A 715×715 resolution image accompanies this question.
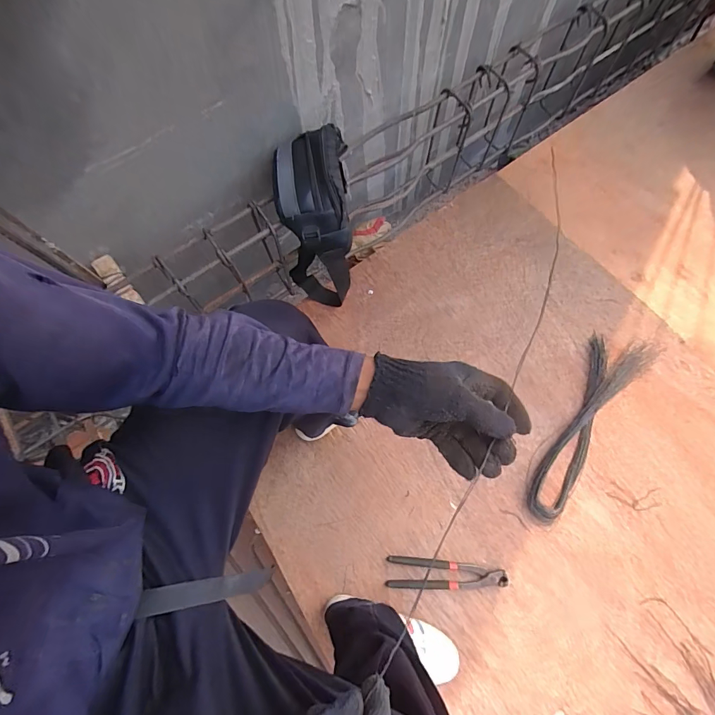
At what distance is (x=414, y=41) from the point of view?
2.679 feet

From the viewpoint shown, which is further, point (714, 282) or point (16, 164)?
point (714, 282)

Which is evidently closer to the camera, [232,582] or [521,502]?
[232,582]

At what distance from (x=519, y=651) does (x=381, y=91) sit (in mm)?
1179

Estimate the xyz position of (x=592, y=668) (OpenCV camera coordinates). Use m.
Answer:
(0.421, 0.558, 0.689)

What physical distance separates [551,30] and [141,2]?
3.285 ft

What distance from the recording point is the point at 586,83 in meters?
1.142

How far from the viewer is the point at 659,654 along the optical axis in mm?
695

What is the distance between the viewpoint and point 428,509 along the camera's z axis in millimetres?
794

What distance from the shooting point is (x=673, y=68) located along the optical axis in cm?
128.9

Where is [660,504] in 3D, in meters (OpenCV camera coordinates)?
(0.613, 0.298, 0.782)

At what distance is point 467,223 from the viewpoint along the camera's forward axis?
1077 millimetres

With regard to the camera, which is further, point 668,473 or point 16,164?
point 668,473

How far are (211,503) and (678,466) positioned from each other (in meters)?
0.918

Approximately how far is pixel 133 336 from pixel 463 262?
2.774ft

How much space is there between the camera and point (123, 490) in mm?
435

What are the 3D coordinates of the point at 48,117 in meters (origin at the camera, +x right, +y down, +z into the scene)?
(-0.435, -0.336, 0.547)

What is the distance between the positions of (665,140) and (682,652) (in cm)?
128.8

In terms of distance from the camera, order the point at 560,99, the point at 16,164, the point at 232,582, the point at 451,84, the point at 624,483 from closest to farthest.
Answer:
the point at 232,582 → the point at 16,164 → the point at 624,483 → the point at 451,84 → the point at 560,99

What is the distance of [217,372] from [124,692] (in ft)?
1.016

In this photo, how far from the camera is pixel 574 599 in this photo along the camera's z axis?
724mm

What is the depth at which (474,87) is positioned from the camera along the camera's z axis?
0.934 m

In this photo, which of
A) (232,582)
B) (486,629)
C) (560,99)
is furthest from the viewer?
(560,99)
